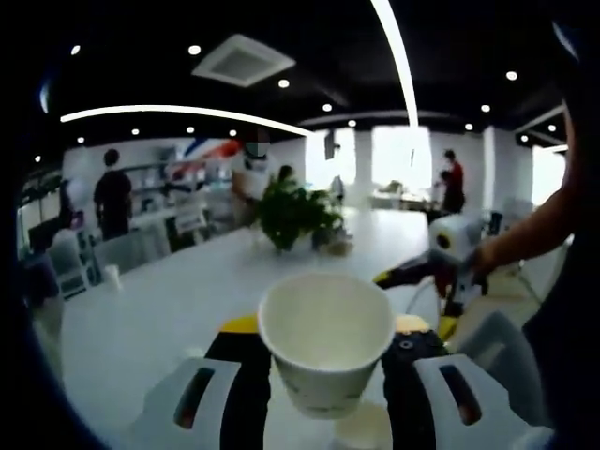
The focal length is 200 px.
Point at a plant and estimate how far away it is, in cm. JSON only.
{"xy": [292, 211], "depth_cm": 72.7}
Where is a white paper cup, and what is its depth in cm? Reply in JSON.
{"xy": [325, 323], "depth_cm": 11.7}
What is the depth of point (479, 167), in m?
3.69
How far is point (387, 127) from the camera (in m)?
4.72
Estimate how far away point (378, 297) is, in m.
0.10
